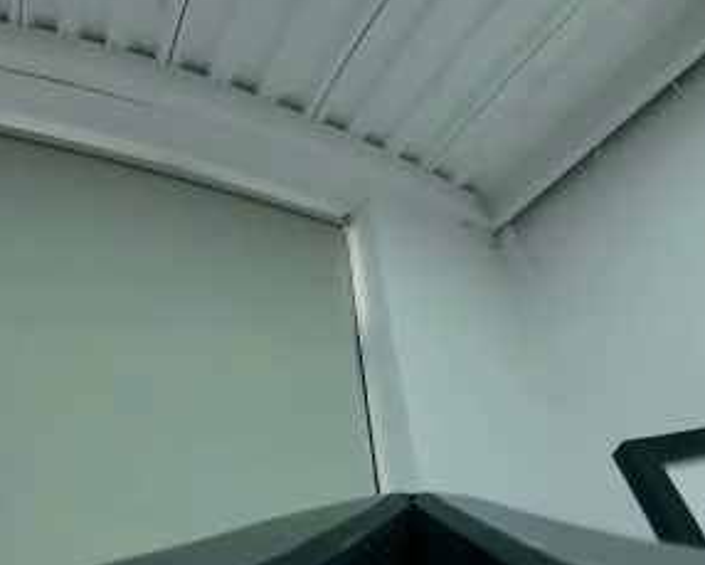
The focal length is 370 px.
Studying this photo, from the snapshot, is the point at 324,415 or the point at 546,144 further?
the point at 546,144

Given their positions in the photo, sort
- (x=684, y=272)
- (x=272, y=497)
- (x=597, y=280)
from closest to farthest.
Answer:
(x=272, y=497) → (x=684, y=272) → (x=597, y=280)

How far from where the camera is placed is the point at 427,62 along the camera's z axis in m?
1.537

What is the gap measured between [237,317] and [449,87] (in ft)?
4.624

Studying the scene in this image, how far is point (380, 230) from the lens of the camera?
1.737 metres

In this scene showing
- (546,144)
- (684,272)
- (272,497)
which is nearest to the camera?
(272,497)

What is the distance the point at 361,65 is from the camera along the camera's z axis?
154.6 centimetres

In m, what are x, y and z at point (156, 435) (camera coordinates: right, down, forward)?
(-0.587, 0.441, 0.994)

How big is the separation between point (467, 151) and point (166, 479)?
2.027m

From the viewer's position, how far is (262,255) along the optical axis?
5.194 ft

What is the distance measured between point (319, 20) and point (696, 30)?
1.725m

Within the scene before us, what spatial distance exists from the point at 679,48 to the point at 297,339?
7.177 ft

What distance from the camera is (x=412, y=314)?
4.987ft

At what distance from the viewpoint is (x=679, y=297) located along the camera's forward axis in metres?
1.283

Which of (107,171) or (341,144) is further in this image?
(341,144)

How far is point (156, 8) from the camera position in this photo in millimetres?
1262

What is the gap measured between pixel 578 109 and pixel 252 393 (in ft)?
6.804

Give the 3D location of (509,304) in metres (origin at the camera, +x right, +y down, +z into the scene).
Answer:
(0.890, 0.122, 1.990)

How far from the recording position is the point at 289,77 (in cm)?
158.0

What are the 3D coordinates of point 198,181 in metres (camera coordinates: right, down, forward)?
(-0.702, -0.460, 1.627)

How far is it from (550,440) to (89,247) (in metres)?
2.106

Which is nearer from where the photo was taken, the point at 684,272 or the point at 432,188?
the point at 684,272

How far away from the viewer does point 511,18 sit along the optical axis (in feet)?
4.400
